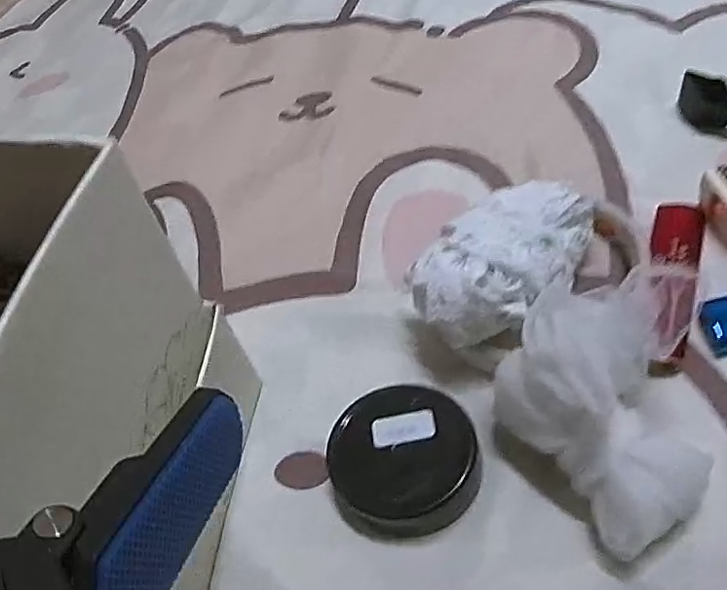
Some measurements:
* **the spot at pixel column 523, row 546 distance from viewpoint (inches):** 6.6
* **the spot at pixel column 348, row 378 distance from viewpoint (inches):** 8.8
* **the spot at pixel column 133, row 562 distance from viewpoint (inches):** 3.1
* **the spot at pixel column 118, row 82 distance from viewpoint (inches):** 15.4
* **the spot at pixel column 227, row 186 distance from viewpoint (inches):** 12.0
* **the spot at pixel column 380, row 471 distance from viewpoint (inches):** 7.1
